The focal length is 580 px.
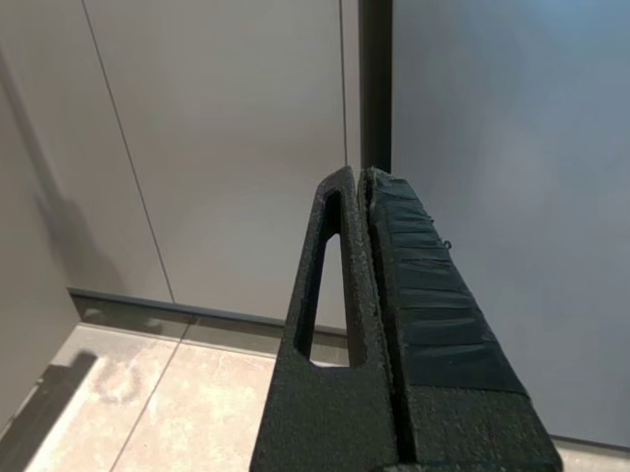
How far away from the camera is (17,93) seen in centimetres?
78.6

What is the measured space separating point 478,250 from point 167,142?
1.417 ft

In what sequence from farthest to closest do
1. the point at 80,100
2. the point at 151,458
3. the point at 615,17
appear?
1. the point at 151,458
2. the point at 80,100
3. the point at 615,17

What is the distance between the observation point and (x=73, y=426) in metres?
0.94

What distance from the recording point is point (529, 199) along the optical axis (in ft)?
1.94

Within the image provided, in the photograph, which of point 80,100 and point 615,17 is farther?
point 80,100

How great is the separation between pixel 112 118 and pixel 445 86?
462 mm

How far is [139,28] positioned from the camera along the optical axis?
67.6 cm

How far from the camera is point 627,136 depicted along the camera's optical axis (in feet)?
1.72

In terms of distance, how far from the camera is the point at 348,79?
2.141 ft

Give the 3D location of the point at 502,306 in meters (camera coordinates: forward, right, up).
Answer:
(0.700, 0.228, -0.086)

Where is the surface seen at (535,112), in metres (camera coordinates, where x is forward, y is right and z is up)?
(0.533, 0.208, 0.116)

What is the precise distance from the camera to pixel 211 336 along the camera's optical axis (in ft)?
3.45

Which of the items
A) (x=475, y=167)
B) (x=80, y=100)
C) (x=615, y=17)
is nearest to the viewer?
(x=615, y=17)

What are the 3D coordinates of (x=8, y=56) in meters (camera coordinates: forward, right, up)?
(0.748, -0.410, 0.240)

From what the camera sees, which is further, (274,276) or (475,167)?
(274,276)

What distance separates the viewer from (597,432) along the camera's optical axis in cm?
81.0

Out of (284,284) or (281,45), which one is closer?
(281,45)

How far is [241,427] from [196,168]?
0.42 metres

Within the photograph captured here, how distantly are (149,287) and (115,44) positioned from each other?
435 millimetres

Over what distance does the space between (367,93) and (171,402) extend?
0.61 m

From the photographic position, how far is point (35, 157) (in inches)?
33.70

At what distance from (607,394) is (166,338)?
0.72m
